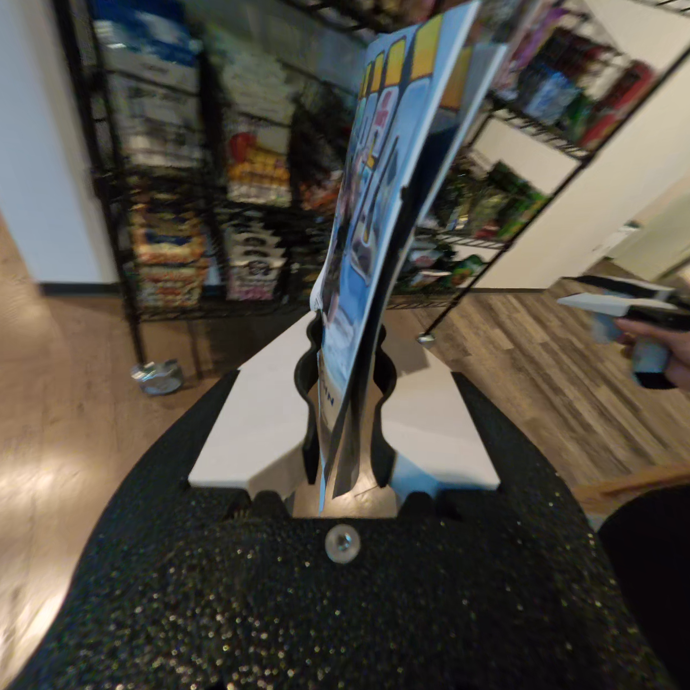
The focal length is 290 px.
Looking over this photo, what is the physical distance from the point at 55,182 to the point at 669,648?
52.70 inches

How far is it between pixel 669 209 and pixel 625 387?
4.129 meters

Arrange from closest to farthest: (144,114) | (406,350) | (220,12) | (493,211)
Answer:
(406,350)
(144,114)
(220,12)
(493,211)

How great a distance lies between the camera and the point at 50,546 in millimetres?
693

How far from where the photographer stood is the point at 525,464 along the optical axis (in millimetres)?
68

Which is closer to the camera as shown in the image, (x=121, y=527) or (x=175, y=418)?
(x=121, y=527)

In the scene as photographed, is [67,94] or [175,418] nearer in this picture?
[67,94]

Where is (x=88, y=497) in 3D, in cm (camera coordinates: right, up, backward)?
(-68.1, -40.5, -76.9)

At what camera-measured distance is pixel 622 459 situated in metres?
1.787

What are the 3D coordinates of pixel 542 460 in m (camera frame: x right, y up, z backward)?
(0.046, -0.027, -0.068)

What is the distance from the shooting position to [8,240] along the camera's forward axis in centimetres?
110.3

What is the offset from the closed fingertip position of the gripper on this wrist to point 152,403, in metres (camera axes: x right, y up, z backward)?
(-0.642, -0.209, -0.811)

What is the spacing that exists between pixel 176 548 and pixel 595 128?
1199 mm

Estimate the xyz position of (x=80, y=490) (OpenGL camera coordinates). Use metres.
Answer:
(-0.705, -0.387, -0.772)

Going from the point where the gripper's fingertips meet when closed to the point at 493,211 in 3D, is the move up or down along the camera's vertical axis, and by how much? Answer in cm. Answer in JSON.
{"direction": "up", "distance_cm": 39.1}

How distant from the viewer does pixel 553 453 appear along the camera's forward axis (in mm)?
1578

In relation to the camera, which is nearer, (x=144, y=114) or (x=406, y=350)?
(x=406, y=350)

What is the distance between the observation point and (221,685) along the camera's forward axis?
3.7 centimetres

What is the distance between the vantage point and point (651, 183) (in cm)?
202.2

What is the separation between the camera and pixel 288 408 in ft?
0.268

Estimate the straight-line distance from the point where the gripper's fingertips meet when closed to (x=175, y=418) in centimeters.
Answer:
102.1

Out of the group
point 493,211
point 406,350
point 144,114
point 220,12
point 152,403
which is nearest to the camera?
point 406,350

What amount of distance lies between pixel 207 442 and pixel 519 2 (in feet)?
2.630

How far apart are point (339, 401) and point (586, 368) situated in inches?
118.42

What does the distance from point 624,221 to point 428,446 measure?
11.117 ft

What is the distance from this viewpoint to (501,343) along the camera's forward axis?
2074 millimetres

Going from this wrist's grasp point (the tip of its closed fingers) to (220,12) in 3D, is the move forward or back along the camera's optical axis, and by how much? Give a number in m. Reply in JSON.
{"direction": "forward", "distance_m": 0.506}
